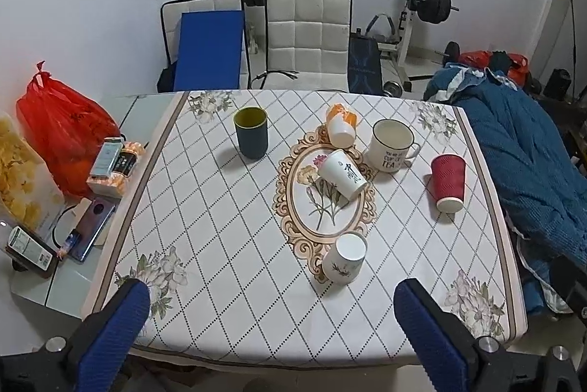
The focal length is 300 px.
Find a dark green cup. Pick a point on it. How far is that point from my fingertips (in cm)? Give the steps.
Where the fingertips would meet: pixel (269, 269), depth ~ 13.1 cm
Dark green cup: pixel (250, 133), depth ~ 60.8 cm
Forward = object depth - fingertip depth = 60.8 - 13.1 = 47.7 cm
Right of the fingertips ~ -4.0 cm
Down from the fingertips ~ -15.4 cm
Distance = sqrt(forward**2 + right**2 + down**2) = sqrt(47.7**2 + (-4.0)**2 + (-15.4)**2) = 50.3 cm
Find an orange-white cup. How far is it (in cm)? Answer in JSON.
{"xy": [340, 124], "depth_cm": 64.9}
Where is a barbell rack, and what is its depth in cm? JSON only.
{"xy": [413, 2], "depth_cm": 168.1}
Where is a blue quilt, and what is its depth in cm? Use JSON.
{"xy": [527, 164], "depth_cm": 104.7}
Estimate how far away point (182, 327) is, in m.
0.468
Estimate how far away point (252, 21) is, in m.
2.011
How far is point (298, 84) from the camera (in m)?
1.340
